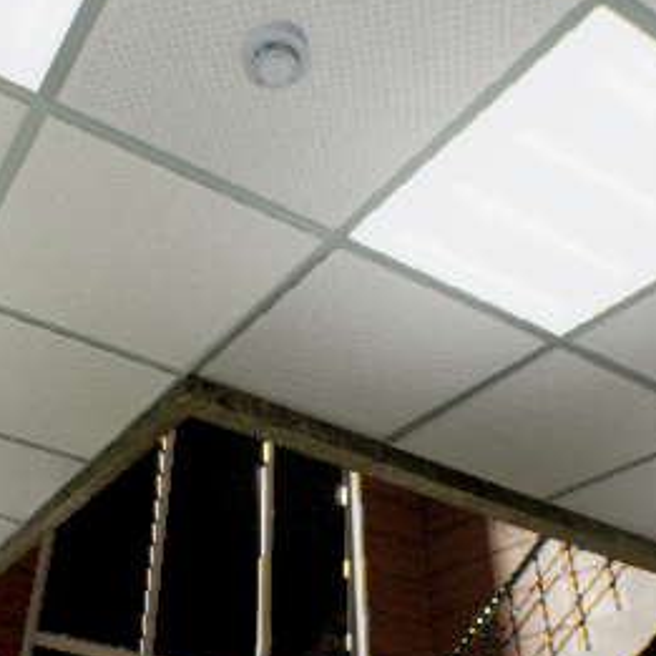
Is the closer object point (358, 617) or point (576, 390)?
point (576, 390)

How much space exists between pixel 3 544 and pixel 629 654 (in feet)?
12.5

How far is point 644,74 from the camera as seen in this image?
2.17 metres

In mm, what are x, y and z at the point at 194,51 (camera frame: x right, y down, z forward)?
(-352, -706, 2026)

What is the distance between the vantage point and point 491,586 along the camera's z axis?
9.65m

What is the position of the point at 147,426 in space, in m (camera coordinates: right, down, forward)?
(-0.81, 0.43, 3.45)

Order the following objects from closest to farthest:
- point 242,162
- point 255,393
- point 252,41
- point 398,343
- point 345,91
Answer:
point 252,41
point 345,91
point 242,162
point 398,343
point 255,393

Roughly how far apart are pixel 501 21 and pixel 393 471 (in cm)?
224

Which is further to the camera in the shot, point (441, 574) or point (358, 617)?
point (441, 574)

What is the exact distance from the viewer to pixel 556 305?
2.94 metres

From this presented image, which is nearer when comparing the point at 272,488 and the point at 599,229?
the point at 599,229

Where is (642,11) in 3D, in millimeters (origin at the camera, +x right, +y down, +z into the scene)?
(710, -742, 2045)

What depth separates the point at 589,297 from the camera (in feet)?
9.55

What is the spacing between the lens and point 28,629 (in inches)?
278

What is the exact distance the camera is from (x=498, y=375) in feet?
10.9

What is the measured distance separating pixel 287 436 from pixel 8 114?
1.87 metres

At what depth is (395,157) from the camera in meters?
2.35

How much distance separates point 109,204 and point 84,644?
20.8 feet

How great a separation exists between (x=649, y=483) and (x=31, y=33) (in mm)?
3415

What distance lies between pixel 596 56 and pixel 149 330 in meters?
1.73

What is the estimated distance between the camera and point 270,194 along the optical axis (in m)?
2.45

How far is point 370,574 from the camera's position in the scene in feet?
32.7

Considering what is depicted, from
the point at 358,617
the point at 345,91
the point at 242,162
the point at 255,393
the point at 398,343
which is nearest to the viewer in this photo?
the point at 345,91
